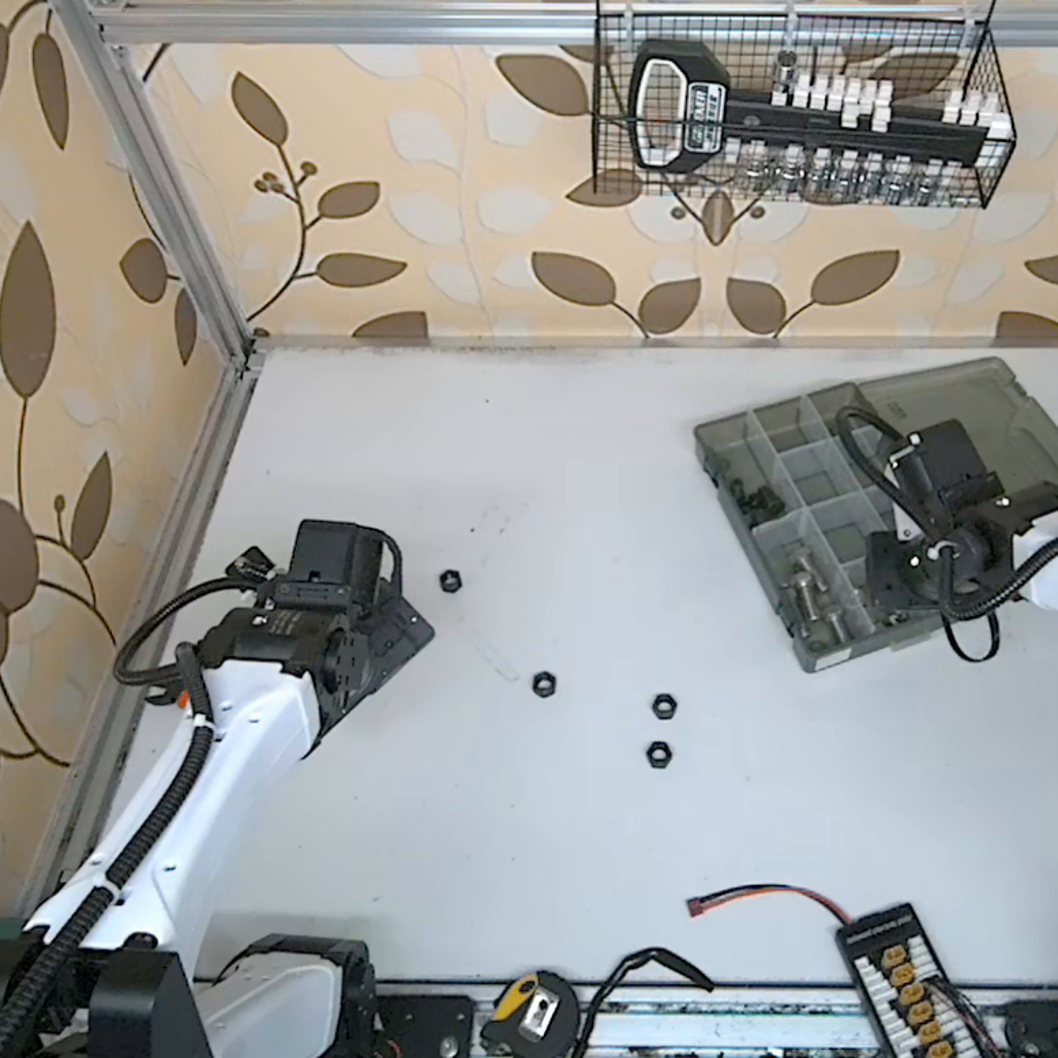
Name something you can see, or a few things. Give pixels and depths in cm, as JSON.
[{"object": "yellow black tape measure", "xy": [536, 1005], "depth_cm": 74.8}, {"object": "red black cable", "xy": [708, 899], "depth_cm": 82.9}, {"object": "black charger board", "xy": [933, 1038], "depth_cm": 74.7}]
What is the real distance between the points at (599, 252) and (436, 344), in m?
0.25
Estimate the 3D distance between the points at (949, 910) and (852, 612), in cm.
26.9
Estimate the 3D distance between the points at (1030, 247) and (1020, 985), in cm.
75.4
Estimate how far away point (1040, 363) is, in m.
1.21
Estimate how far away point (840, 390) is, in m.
1.12
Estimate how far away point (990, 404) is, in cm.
116.8
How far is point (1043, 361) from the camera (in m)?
1.22
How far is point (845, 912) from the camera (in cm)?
82.0
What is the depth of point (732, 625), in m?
0.97
